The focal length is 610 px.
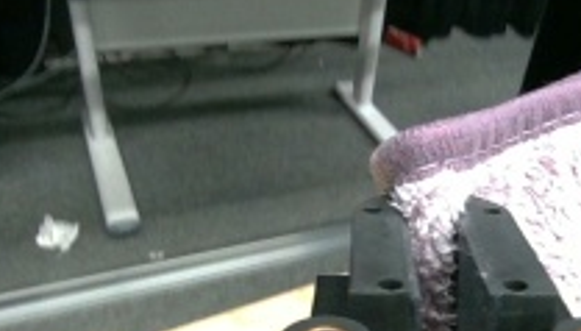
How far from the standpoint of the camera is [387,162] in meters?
0.118

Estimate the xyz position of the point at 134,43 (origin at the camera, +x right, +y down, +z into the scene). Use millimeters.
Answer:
(-372, -294, 1554)

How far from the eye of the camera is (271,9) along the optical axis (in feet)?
5.346

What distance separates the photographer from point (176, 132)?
66.66 inches

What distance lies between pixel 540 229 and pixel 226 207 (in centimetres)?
136.5

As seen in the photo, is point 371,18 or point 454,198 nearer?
point 454,198

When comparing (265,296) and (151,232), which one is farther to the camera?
(151,232)

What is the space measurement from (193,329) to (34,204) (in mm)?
1154

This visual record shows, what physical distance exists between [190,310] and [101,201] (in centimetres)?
36.6

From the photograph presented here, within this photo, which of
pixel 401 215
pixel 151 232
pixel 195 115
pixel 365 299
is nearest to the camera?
pixel 365 299

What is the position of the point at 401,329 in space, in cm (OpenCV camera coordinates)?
(1.4, 2.1, 7.6)

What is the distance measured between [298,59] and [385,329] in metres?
2.055

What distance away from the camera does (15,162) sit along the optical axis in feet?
5.078

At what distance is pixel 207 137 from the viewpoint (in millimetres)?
1686

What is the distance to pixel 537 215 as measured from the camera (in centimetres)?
11.0

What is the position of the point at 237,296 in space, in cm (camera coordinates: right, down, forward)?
(-10.5, 26.8, 124.0)

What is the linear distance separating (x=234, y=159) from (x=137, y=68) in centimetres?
55.9

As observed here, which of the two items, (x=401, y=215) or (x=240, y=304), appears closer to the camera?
(x=401, y=215)

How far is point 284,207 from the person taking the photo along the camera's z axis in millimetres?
1469

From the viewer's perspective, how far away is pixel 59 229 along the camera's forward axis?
1.356 metres

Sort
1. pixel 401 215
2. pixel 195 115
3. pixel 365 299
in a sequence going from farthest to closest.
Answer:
pixel 195 115 → pixel 401 215 → pixel 365 299

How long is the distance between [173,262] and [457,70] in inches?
51.30

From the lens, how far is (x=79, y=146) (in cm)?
161.9
